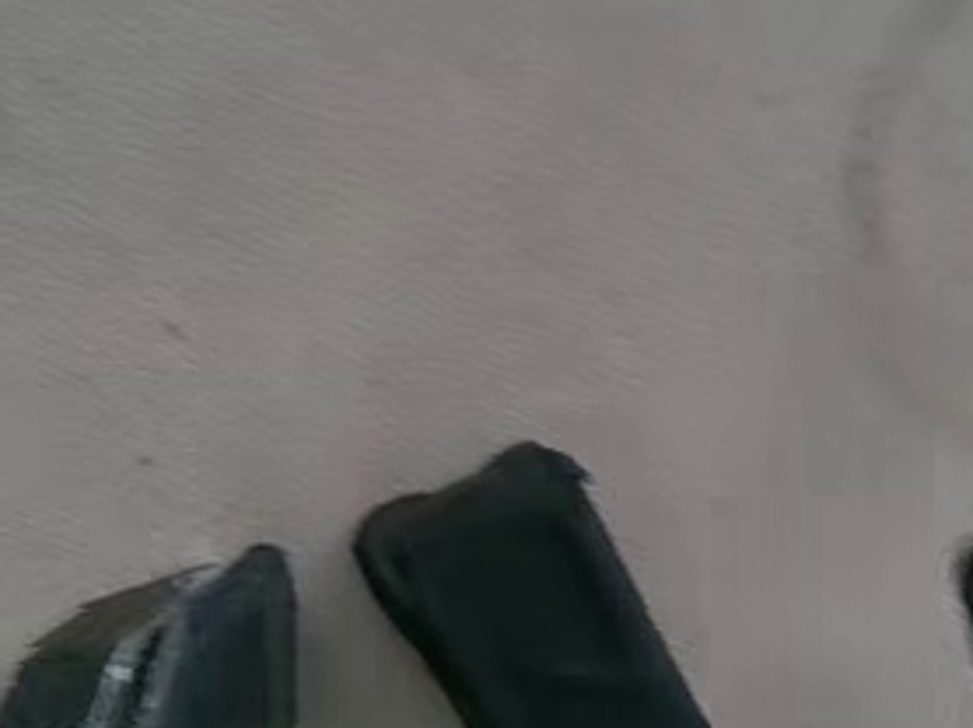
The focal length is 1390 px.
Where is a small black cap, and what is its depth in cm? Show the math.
Location: (551, 670)
Opposite edges: (463, 724), (652, 625)
Span in the image = sqrt((652 - 463)**2 + (724 - 625)**2) = 213 px
Physical span ~ 1.7 cm
Depth = focal length * physical span / span in the image = 1390 * 1.7 / 213 = 11.1 cm
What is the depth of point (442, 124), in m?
0.104
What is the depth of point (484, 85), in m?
0.105
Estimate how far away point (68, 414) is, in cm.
10.1
